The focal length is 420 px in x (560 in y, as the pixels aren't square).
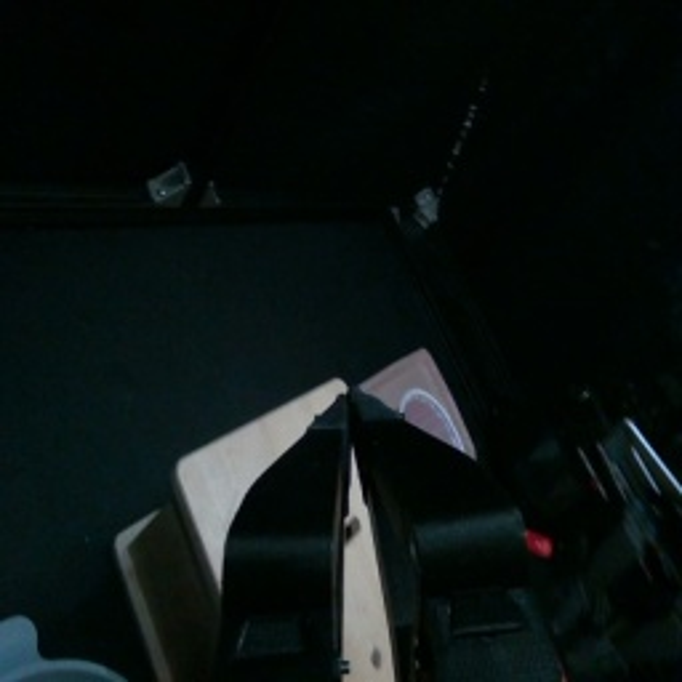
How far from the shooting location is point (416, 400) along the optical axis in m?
0.357

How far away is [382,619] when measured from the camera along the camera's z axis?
0.246m

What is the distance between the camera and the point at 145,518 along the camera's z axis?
0.851ft
